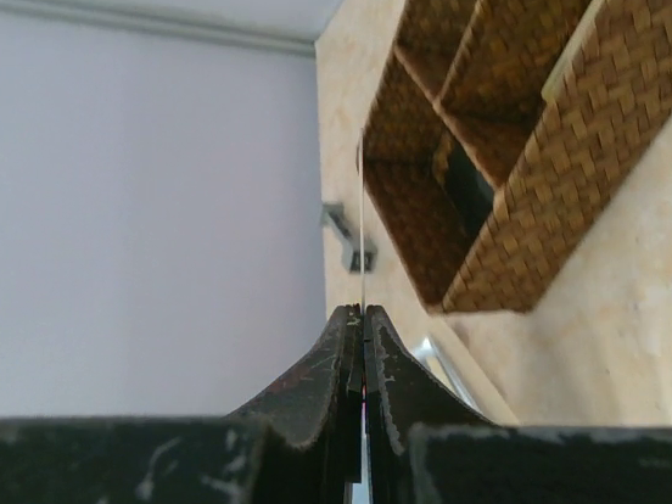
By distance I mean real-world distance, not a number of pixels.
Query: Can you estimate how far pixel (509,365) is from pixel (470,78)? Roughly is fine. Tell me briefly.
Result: The 3D distance between pixel (470,78) and pixel (509,365) comes to 212 mm.
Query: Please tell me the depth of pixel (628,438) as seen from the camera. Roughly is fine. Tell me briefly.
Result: Measured from the camera, pixel (628,438) is 32 mm away.
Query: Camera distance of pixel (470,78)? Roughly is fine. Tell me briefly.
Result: Pixel (470,78) lies at roughly 327 mm from the camera.
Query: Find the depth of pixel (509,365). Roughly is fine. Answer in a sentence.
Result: From the viewpoint of this photo, pixel (509,365) is 391 mm away.
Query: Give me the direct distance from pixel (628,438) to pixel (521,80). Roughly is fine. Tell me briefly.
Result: The estimated distance from pixel (521,80) to pixel (628,438) is 347 mm.
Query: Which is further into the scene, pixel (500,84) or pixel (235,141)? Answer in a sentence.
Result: When pixel (500,84) and pixel (235,141) are compared by camera distance, the farther is pixel (235,141).
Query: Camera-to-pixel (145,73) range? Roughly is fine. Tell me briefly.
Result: Pixel (145,73) appears at a camera distance of 801 mm.
